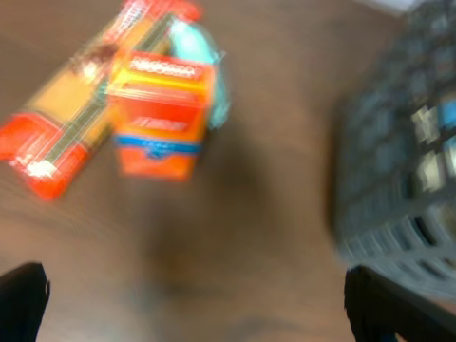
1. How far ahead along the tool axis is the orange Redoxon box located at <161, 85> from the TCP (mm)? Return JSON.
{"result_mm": 148}
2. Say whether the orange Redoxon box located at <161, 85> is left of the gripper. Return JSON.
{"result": true}
